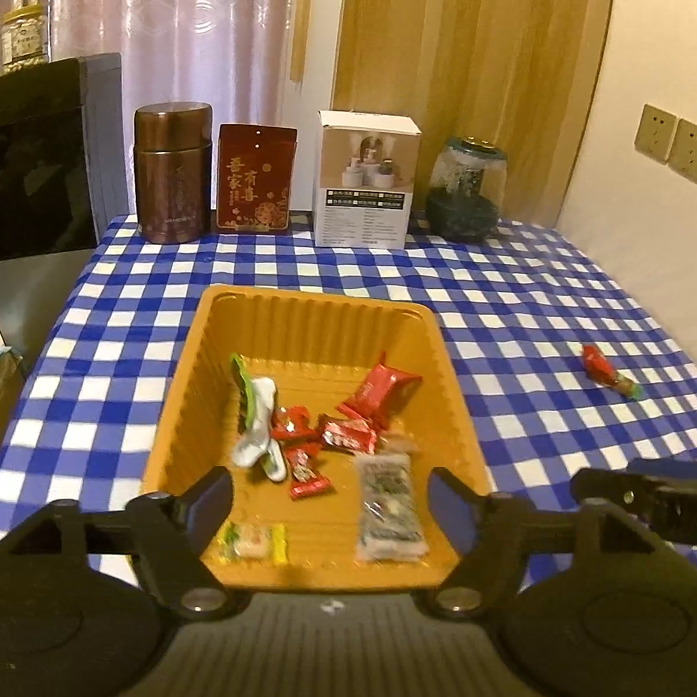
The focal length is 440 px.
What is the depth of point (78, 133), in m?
0.583
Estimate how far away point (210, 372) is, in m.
0.344
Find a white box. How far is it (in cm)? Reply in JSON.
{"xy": [367, 154], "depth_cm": 52.6}
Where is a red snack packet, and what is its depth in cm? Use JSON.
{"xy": [309, 482], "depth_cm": 31.0}
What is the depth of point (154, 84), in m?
1.142
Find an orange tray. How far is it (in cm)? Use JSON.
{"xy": [319, 345], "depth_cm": 41.7}
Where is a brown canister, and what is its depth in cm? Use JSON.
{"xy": [173, 132], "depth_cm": 48.7}
